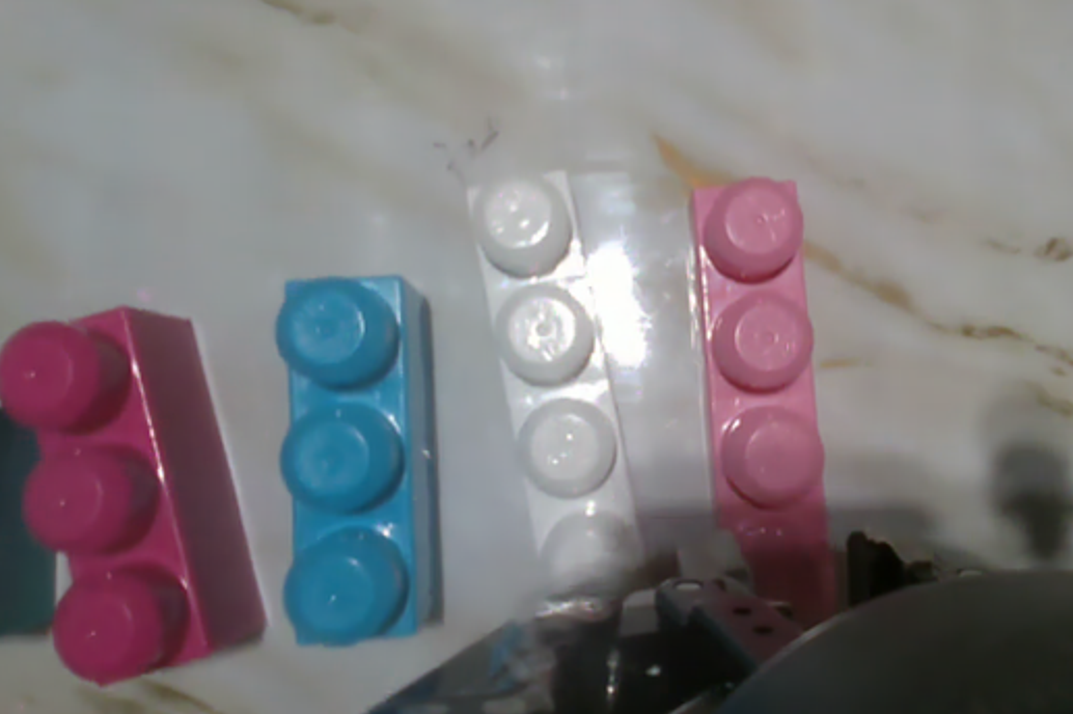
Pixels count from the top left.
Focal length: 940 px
* **width of the pink brick @ 100,376 (inches):** 2.3
* **longest side of the pink brick @ 100,376 (inches):** 3.7
* **spatial distance the blue brick @ 353,322 to the pink brick @ 100,376 (inches):** 2.6
